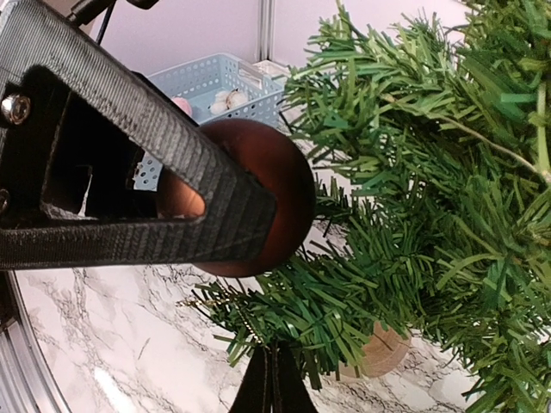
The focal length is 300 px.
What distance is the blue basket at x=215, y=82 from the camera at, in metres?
Depth: 0.597 metres.
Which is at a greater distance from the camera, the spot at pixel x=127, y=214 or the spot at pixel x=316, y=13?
The spot at pixel x=316, y=13 is further away.
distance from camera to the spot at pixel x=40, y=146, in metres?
That's 0.056 metres.
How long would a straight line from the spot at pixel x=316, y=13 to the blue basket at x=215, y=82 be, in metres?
Somewhere around 0.285 metres.
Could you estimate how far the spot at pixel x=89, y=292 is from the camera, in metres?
Depth: 0.315 metres.
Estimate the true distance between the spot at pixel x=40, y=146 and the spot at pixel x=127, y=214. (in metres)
I'd say 0.055 metres.
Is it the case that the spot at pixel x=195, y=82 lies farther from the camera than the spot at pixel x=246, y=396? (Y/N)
Y
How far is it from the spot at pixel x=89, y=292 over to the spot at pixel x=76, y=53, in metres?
About 0.354 metres apart.
